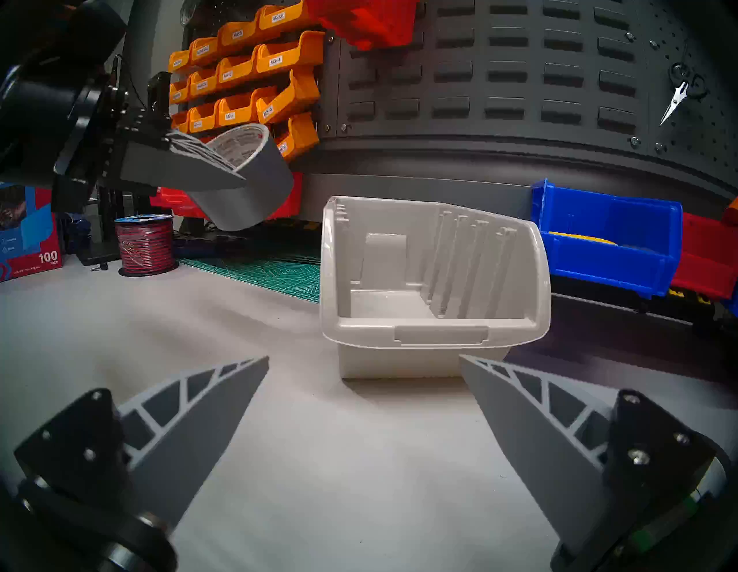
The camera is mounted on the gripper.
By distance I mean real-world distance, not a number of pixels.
Q: How far off is the spot at (323,454) from the spot at (536,353)?
A: It's about 8.8in.
Q: How far from the camera would you say the spot at (247,48) is?
A: Its depth is about 18.2in.
Q: Please report the distance between the lens and the spot at (183,302).
A: Close to 12.8in.
Q: Report the depth value at the spot at (533,378).
A: It's 3.0in away.
Q: How far does the spot at (254,107) lie from the point of view of this shot?
A: Close to 17.3in.
